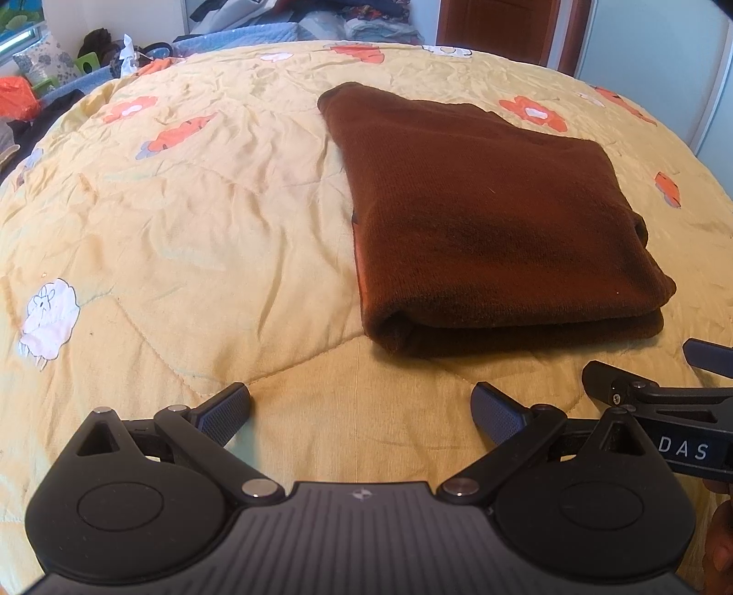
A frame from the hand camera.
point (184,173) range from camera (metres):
0.24
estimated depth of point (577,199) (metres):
0.17
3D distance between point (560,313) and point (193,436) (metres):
0.15
